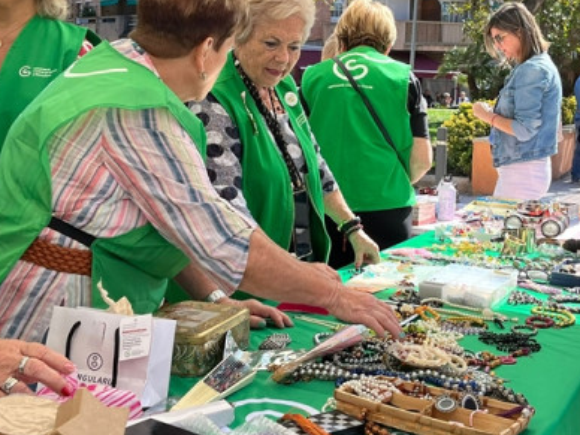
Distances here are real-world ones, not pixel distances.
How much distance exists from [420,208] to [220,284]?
3.16 meters

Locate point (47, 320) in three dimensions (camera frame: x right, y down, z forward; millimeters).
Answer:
(-547, 232, 1936)

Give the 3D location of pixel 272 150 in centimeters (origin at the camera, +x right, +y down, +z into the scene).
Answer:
(-6, -22, 277)

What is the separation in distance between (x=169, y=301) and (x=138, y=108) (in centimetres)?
87

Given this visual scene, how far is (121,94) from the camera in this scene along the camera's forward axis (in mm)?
1776

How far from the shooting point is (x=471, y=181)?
11.2 m

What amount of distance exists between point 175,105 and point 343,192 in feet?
7.42

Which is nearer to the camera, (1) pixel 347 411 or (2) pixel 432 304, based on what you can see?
(1) pixel 347 411

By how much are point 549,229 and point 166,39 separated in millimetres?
2150

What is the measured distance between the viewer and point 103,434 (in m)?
1.06

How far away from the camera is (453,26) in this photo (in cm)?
3419

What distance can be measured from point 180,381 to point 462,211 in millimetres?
2522

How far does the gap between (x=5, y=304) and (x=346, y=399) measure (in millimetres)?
819

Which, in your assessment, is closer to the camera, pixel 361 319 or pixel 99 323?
pixel 99 323

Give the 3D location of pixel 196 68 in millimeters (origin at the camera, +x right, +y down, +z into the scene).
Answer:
(-220, -353, 1969)

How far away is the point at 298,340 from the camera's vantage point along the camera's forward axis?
2237 millimetres

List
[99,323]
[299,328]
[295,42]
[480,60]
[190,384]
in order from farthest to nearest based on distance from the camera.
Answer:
[480,60] → [295,42] → [299,328] → [190,384] → [99,323]

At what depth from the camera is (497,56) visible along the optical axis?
16.0 feet

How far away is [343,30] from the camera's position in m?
4.15

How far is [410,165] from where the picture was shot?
13.7ft

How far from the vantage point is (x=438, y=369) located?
74.7 inches

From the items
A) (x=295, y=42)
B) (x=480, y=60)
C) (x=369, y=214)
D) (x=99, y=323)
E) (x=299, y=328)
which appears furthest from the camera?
(x=480, y=60)

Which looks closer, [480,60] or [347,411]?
[347,411]
